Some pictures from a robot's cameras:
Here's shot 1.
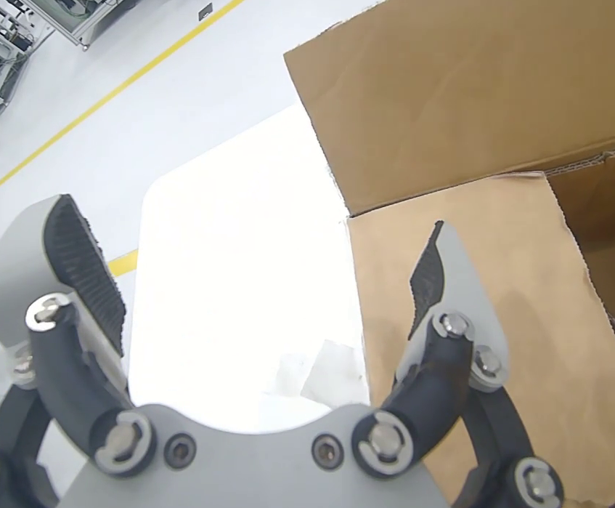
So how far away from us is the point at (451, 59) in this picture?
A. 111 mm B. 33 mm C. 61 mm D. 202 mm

D. 202 mm

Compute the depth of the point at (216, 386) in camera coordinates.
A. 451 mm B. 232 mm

A. 451 mm

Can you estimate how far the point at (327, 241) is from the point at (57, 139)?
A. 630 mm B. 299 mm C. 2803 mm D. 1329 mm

C. 2803 mm

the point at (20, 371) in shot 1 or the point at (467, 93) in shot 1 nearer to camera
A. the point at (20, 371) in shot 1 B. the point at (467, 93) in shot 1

A. the point at (20, 371) in shot 1

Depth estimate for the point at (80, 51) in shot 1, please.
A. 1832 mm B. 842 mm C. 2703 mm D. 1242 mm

C. 2703 mm

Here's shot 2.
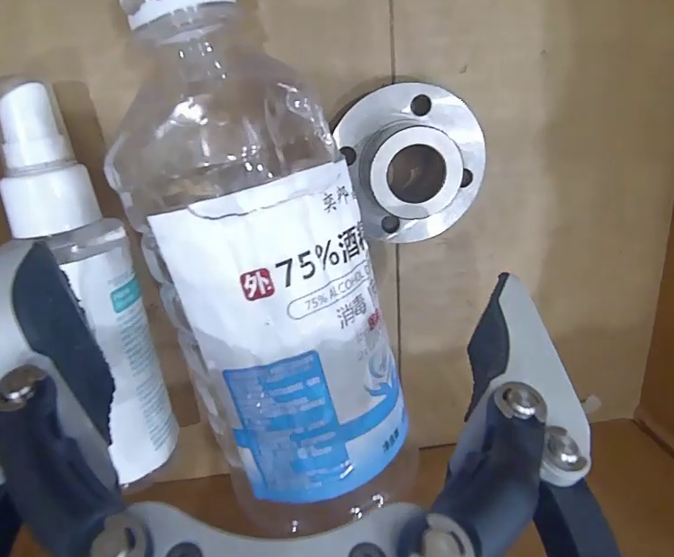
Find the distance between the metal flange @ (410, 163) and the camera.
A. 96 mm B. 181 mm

B. 181 mm

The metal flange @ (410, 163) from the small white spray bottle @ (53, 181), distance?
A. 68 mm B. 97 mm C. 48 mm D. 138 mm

D. 138 mm

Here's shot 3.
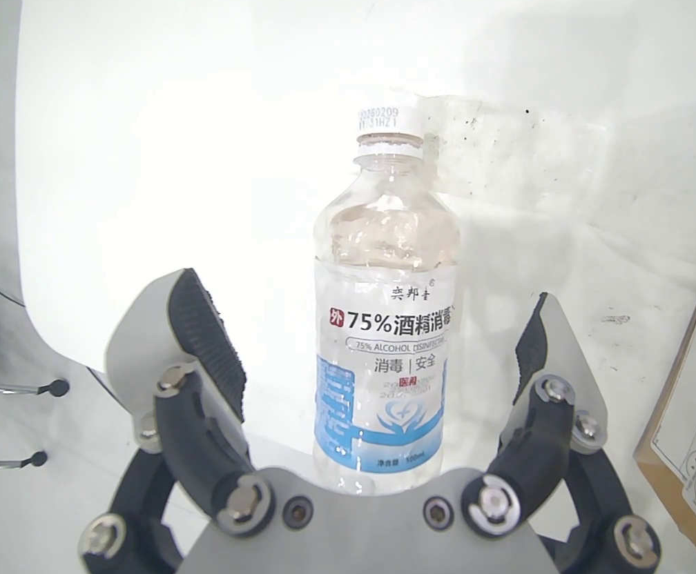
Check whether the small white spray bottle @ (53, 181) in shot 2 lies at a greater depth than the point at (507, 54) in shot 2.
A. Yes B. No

B. No

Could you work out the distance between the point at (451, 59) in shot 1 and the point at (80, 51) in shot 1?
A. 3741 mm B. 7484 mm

A. 3741 mm

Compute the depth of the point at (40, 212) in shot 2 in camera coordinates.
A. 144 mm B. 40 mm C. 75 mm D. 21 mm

A. 144 mm

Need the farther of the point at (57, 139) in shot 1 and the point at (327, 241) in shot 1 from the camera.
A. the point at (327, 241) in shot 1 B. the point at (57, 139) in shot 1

B. the point at (57, 139) in shot 1

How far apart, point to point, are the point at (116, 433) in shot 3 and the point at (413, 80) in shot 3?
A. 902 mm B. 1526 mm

B. 1526 mm

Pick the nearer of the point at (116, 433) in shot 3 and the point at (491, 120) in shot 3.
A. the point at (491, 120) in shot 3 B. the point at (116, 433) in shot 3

A. the point at (491, 120) in shot 3

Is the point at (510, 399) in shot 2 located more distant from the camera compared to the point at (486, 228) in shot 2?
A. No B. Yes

A. No

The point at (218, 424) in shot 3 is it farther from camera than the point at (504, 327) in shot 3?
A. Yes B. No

B. No

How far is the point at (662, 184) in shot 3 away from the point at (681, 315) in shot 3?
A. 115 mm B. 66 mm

B. 66 mm

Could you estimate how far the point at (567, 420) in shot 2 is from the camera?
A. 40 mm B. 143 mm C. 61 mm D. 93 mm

D. 93 mm

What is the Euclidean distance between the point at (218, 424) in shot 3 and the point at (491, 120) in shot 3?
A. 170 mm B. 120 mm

A. 170 mm

